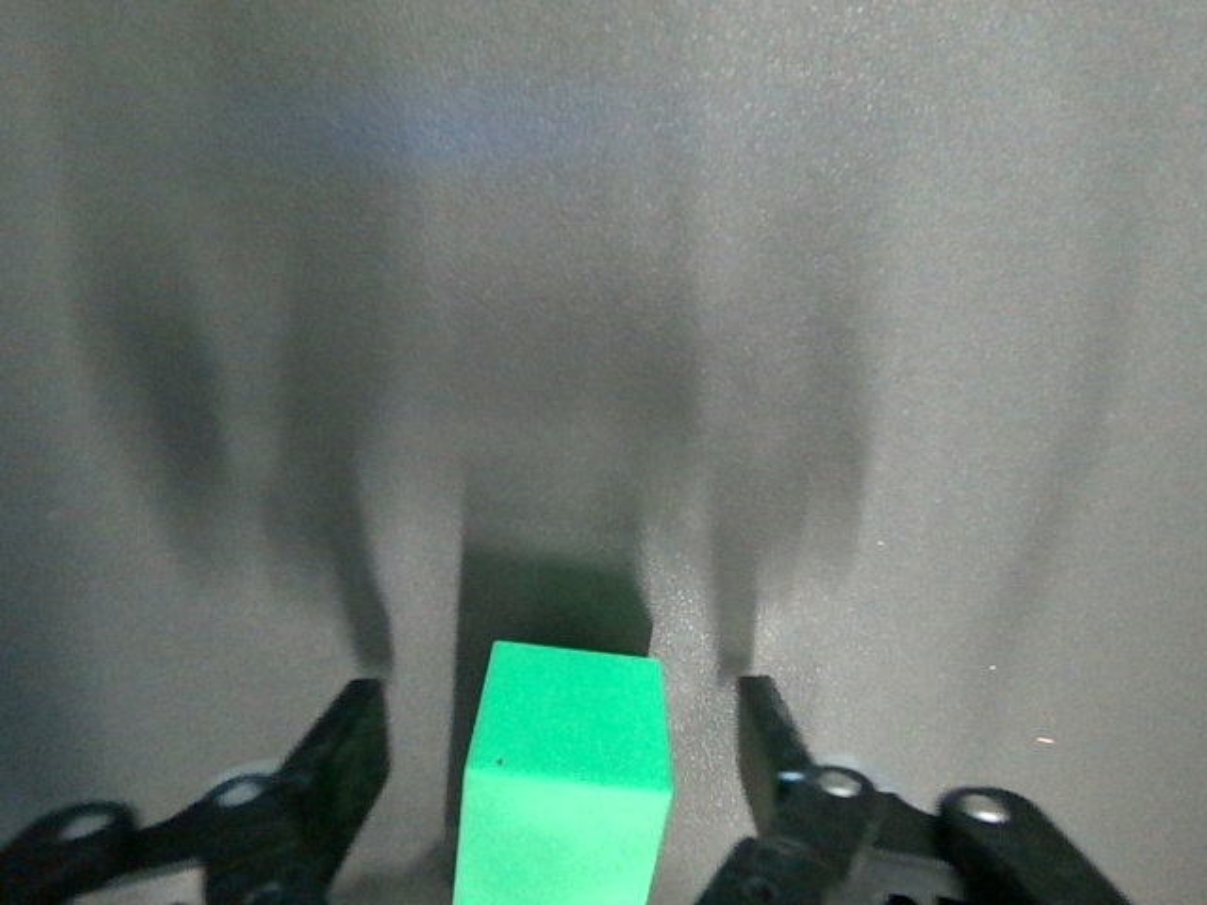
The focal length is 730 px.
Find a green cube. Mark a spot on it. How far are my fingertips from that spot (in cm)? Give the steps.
Where the fingertips would meet: pixel (563, 736), depth: about 16.4 cm
Green cube: pixel (568, 772), depth: about 12.1 cm
Forward = object depth - fingertip depth = 12.1 - 16.4 = -4.3 cm
Right of the fingertips: about 0.4 cm
Down from the fingertips: about -1.0 cm
Distance = sqrt(forward^2 + right^2 + down^2) = sqrt((-4.3)^2 + 0.4^2 + (-1.0)^2) = 4.4 cm
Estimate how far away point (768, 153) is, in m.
0.129
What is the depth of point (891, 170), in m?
0.130
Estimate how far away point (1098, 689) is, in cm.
16.4
